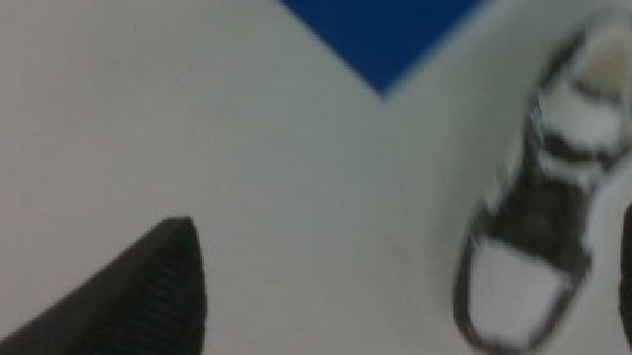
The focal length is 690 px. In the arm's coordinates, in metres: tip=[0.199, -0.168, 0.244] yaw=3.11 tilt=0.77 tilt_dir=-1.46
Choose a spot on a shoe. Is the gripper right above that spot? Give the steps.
Shoe: at (562, 185)
Where the gripper would land: (478, 309)
Gap right in the picture: about 0.039 m
Gap up in the picture: about 0.045 m
Picture right, in the arm's axes = (cos(yaw), sin(yaw)) = (cos(3.11), sin(3.11)) = (-1.000, 0.032)
Picture up, in the arm's axes = (-sin(yaw), cos(yaw)) = (-0.032, -1.000)
Move = gap right * picture right + gap up * picture up = 0.039 * (-1.000, 0.032) + 0.045 * (-0.032, -1.000) = (-0.040, -0.044) m
Goal = tip + move = (0.199, -0.168) + (-0.040, -0.044) = (0.159, -0.212) m
Distance to move = sqrt((-0.040)^2 + (-0.044)^2) = 0.059 m
Lined up (within 0.02 m)? 0.059 >= 0.02, so no
